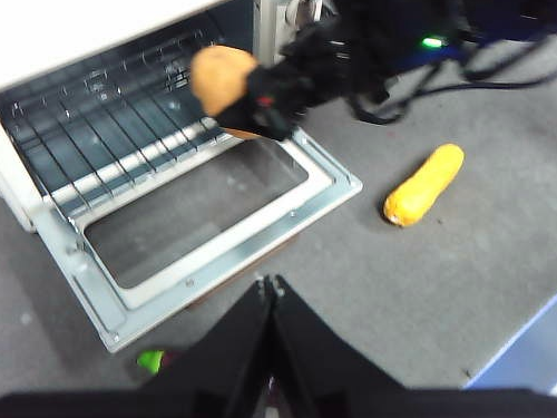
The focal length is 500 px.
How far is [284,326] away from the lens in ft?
0.333

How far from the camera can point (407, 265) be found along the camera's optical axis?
521mm

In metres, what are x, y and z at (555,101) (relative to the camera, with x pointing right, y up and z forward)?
(0.363, 0.141, 0.669)

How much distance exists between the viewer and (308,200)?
19.91 inches

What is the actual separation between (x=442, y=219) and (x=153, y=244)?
0.312 m

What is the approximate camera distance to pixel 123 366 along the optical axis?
0.454m

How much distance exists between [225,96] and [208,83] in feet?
0.068

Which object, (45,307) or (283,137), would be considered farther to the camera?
(45,307)

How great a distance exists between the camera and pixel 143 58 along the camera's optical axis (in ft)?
2.011

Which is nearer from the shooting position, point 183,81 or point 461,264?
point 461,264

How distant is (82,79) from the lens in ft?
1.910

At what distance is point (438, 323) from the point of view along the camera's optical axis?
19.20 inches

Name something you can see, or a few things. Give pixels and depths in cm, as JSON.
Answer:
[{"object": "table", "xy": [486, 256], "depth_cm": 53.1}]

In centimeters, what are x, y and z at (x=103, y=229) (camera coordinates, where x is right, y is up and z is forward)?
(-18.5, -2.1, 53.2)

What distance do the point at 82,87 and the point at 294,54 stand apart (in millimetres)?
312

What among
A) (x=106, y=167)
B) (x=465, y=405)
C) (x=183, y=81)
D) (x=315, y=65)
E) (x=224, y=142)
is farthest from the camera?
(x=183, y=81)

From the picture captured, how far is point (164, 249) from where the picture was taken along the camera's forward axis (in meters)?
0.522

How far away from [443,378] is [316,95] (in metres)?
0.274
